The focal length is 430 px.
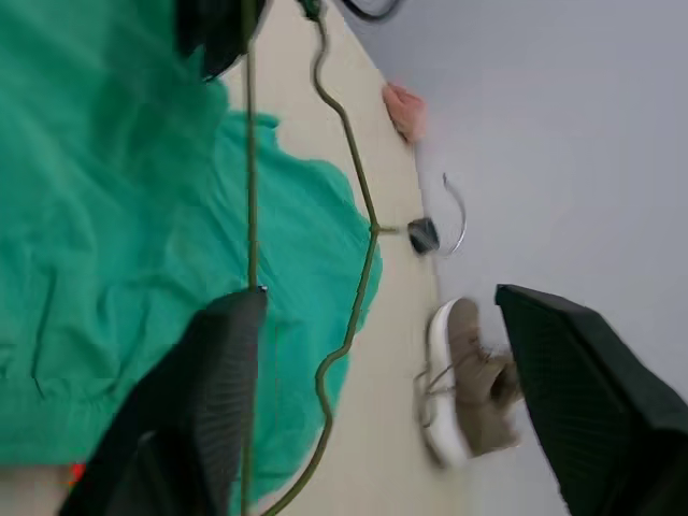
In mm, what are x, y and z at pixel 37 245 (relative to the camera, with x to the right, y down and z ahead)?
(-135, -5, 188)

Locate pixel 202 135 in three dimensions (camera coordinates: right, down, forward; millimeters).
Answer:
(-99, -89, 307)

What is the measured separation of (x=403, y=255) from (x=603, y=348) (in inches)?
22.98

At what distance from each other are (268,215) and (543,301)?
0.985 feet

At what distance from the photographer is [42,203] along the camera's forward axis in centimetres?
19.7

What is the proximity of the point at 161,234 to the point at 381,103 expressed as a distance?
2.056ft

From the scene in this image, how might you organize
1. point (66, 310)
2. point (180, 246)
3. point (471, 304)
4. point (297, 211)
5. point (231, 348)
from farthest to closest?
point (471, 304)
point (297, 211)
point (180, 246)
point (66, 310)
point (231, 348)

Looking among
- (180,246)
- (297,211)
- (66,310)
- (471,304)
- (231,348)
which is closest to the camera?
(231,348)

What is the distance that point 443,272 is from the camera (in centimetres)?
77.2

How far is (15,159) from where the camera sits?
0.193 meters

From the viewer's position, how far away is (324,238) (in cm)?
42.5

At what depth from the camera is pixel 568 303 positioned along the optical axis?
0.083 meters

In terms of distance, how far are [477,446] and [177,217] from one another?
45.2 centimetres

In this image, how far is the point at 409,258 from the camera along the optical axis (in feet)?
2.186

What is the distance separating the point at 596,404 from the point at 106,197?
243mm

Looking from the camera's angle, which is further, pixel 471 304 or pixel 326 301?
pixel 471 304

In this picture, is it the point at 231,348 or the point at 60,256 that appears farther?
the point at 60,256

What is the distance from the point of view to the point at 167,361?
0.070 metres

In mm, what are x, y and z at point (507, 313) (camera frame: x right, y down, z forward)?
(41, 13, 102)

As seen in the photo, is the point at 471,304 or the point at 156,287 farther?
the point at 471,304

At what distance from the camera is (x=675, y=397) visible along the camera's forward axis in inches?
2.41

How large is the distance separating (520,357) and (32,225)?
0.207m

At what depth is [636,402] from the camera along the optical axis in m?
0.060
